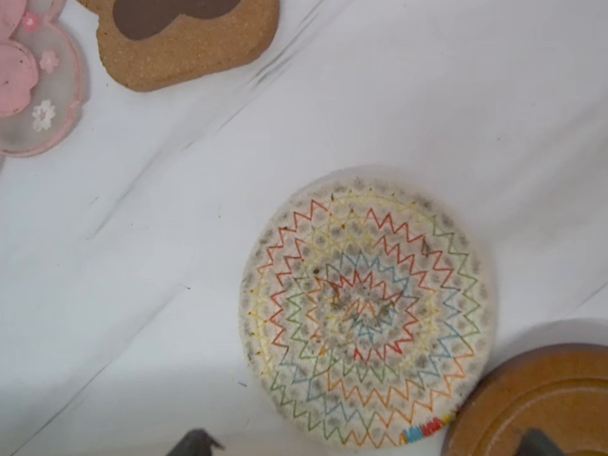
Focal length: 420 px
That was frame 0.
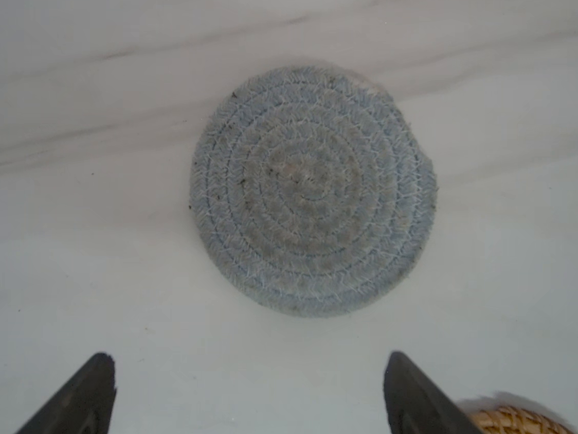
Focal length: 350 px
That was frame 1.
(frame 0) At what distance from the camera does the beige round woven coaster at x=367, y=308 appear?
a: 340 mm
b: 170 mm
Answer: b: 170 mm
